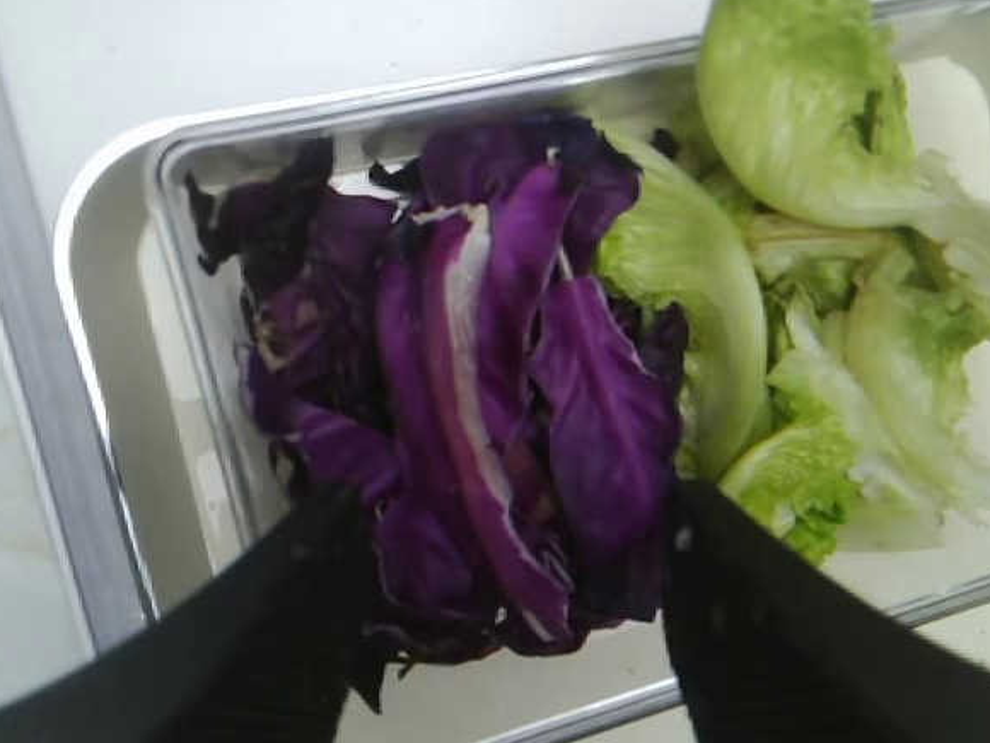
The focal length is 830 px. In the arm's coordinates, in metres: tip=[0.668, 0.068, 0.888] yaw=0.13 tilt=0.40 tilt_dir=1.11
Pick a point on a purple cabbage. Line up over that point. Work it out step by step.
Purple cabbage: at (494, 407)
Where the gripper would land: (454, 471)
Error right in the picture ≈ 0.010 m
Error up in the picture ≈ 0.012 m
Picture right, in the arm's axes = (cos(yaw), sin(yaw)) = (cos(0.13), sin(0.13)) = (0.992, 0.130)
Picture up, in the arm's axes = (-sin(yaw), cos(yaw)) = (-0.130, 0.992)
Move = error right × picture right + error up × picture up = 0.010 × (0.992, 0.130) + 0.012 × (-0.130, 0.992) = (0.008, 0.013) m
Target = tip + move = (0.668, 0.068) + (0.008, 0.013) = (0.676, 0.081) m
Distance to move = √(0.008² + 0.013²) = 0.015 m
Already lined up (within 0.02 m)? 0.015 < 0.02, so yes
